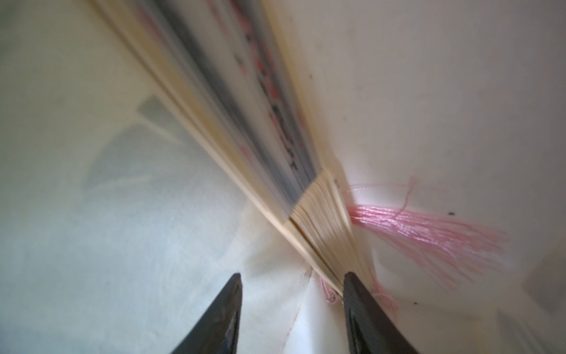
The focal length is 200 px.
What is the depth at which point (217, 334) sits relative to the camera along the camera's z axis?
0.07 meters

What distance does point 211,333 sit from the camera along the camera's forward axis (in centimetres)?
6.8

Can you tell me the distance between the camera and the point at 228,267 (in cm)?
10.7

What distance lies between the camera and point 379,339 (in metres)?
0.06

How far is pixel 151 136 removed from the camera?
0.08m

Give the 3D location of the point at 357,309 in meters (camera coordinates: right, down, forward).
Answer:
(0.026, 0.044, 0.070)

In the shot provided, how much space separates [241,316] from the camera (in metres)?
0.12

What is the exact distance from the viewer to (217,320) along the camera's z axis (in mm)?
72

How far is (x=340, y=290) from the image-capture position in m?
0.13

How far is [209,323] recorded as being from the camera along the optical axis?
0.07m
